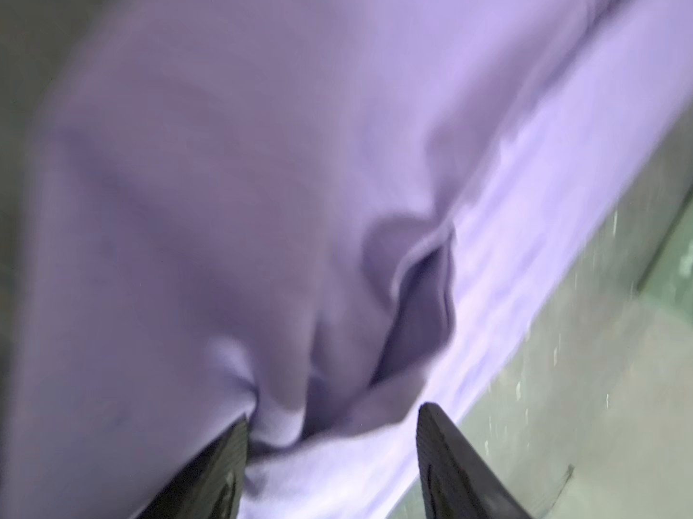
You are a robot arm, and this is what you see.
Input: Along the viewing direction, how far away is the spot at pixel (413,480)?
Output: 188 millimetres
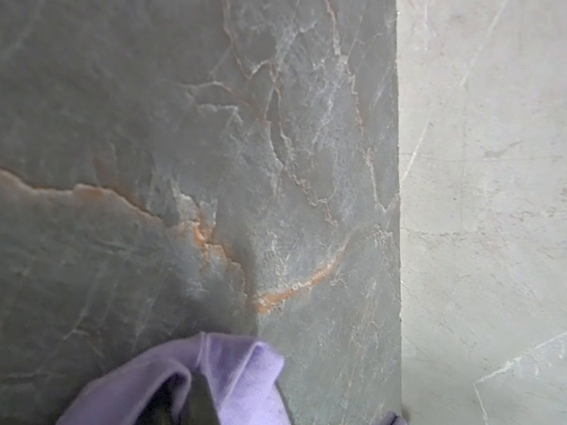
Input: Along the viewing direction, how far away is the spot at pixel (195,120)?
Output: 86 millimetres
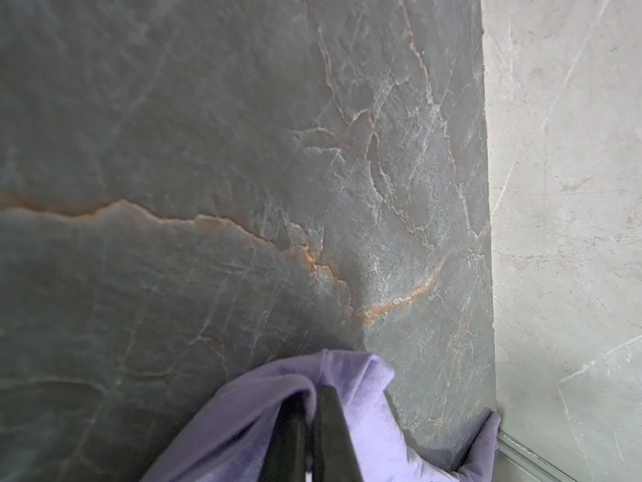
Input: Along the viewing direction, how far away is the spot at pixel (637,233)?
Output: 211 millimetres
